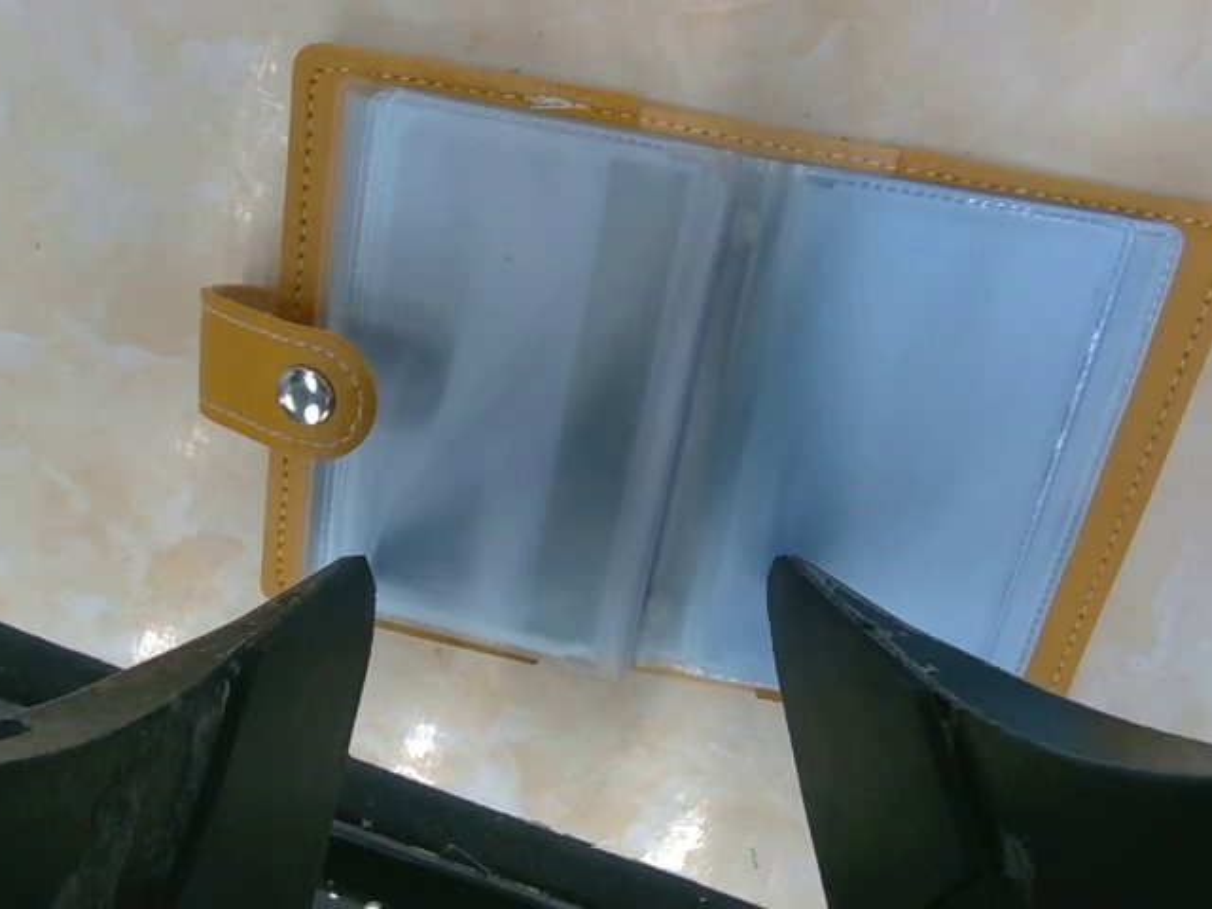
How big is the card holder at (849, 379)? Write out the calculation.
True span ≈ 17.1 cm
Edge pixels: (202, 307), (1151, 486)
Span in the image = √((1151 − 202)² + (486 − 307)²) = 966 px
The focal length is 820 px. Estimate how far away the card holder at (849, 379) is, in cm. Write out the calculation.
Depth = focal length × true span / span in the image = 820 × 17.1 / 966 = 14.5 cm
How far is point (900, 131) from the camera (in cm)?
13.5
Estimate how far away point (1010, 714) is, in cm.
7.8
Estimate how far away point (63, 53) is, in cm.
14.3
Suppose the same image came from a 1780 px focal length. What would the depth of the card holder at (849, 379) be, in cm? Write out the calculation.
Depth = focal length × true span / span in the image = 1780 × 17.1 / 966 = 31.5 cm
